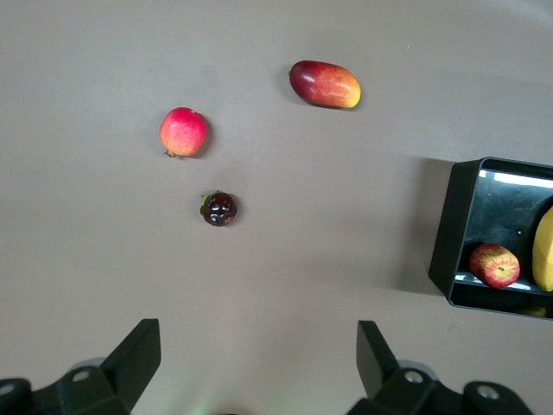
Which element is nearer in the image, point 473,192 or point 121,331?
point 473,192

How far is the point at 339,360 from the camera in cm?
66.4

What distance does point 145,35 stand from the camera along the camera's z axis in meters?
0.574

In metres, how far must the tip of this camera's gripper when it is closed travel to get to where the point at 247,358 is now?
0.557

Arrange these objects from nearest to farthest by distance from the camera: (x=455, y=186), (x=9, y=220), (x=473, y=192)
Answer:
(x=473, y=192)
(x=455, y=186)
(x=9, y=220)

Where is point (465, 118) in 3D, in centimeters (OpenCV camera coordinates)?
(33.0, -16.5, 58.9)

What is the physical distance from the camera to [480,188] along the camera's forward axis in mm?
608

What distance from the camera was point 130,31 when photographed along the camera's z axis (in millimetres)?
574

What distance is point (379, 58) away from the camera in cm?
57.5

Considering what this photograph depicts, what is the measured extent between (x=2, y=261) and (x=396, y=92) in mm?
804

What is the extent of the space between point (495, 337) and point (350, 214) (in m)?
0.383

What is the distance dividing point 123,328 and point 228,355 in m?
0.215

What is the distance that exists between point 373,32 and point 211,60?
283 mm

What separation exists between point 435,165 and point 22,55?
758mm

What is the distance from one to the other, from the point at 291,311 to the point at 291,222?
176 mm

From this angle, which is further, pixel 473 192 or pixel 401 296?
pixel 401 296

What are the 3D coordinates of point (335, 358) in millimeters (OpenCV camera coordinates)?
(112, 293, 664)

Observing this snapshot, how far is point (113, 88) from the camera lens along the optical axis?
0.590m

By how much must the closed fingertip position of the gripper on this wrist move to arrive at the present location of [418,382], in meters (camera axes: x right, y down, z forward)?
(0.053, -0.010, -0.063)

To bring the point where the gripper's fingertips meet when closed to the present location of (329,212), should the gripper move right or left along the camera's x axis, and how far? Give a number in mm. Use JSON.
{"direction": "right", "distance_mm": 103}

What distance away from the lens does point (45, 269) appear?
645mm

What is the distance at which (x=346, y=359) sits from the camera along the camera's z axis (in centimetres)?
66.4

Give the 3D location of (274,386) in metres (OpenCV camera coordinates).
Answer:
(-0.010, 0.357, 0.676)

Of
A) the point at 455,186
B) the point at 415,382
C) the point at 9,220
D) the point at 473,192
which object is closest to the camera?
the point at 415,382

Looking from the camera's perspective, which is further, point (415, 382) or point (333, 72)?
point (333, 72)

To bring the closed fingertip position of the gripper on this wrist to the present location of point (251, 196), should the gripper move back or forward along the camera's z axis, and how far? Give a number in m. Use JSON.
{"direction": "forward", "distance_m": 0.452}

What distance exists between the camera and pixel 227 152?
1.983ft
